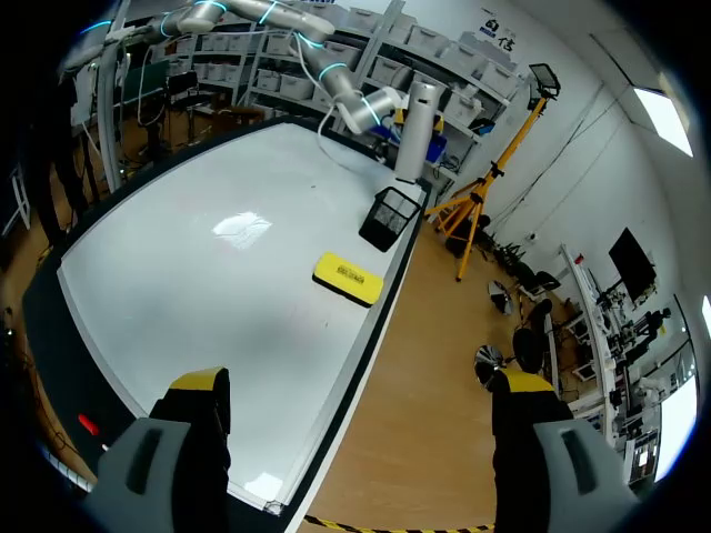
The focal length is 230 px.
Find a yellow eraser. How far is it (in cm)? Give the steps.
Pixel: (341, 277)
Edges: (317, 264), (379, 295)
Apparent size = sqrt((379 - 317)^2 + (295 - 264)^2) = 69 px
True size ≈ 11.1 cm
Distance from the camera = focal length * true size / apparent size = 230 * 11.1 / 69 = 37.0 cm
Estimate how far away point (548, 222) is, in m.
2.078
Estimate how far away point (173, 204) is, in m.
0.346
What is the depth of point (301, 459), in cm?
20.8
